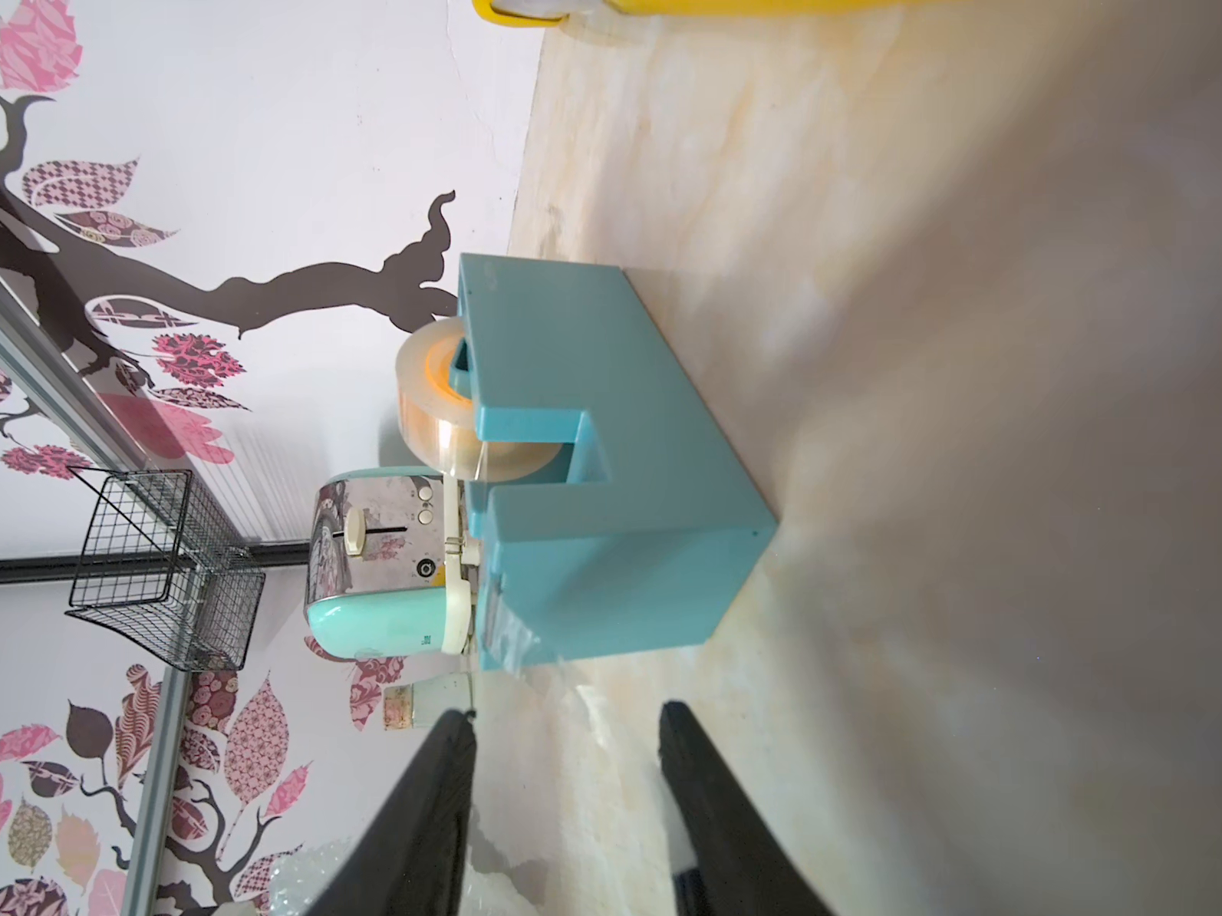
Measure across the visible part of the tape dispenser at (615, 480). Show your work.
Real size ≈ 11.7 cm
Opposite edges: (593, 265), (634, 651)
Size in pixels = √((634 - 593)² + (651 - 265)²) = 388 px
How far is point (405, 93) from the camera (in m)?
0.369
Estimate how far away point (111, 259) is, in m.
0.447
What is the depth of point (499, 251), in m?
0.485
